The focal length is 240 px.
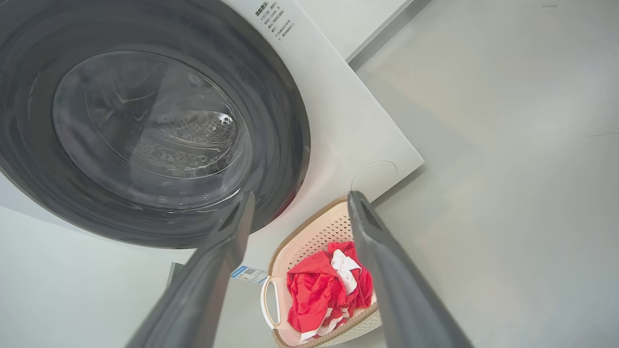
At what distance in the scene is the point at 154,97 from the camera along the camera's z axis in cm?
40.2

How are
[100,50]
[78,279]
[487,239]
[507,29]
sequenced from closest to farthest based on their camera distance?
[100,50] < [487,239] < [507,29] < [78,279]

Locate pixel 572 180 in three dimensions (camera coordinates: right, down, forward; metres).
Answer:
(0.428, -0.022, 0.370)

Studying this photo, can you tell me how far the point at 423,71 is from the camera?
0.75 m

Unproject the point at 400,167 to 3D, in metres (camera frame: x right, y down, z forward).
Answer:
(0.216, -0.063, 0.573)

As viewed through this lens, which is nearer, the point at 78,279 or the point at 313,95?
the point at 313,95

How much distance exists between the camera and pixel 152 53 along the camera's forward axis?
1.097 ft

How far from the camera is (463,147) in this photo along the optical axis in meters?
0.54

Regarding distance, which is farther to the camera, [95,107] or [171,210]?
[171,210]

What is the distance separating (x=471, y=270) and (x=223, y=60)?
534 millimetres

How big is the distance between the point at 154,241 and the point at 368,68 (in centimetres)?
99.7

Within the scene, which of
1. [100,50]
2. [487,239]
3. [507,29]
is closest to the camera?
[100,50]

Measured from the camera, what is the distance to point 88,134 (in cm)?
39.4

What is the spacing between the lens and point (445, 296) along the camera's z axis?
427 millimetres

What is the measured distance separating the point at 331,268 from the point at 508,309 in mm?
302

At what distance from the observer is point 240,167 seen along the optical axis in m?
0.49

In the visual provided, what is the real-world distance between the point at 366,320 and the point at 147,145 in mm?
519

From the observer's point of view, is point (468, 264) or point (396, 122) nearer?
point (468, 264)

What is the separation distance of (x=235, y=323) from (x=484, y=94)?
1.01 m

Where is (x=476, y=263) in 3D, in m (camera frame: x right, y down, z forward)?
(0.294, 0.124, 0.417)

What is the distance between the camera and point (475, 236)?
1.440 feet

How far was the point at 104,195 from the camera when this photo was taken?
0.45 metres

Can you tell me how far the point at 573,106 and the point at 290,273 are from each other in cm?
65.2
